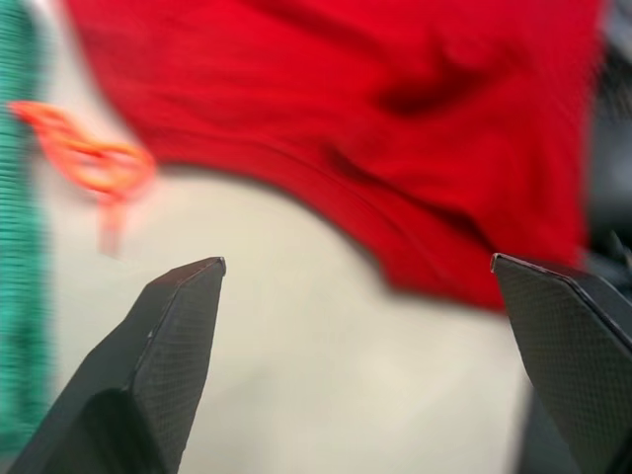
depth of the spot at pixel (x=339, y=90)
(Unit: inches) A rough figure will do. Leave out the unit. 9
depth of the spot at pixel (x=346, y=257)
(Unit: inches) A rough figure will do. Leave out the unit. 7
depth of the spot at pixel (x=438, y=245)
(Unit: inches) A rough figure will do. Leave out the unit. 7
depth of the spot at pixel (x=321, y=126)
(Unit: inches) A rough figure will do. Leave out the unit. 9
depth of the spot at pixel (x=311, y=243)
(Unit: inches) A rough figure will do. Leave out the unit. 7
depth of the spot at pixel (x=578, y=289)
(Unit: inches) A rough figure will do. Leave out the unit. 3
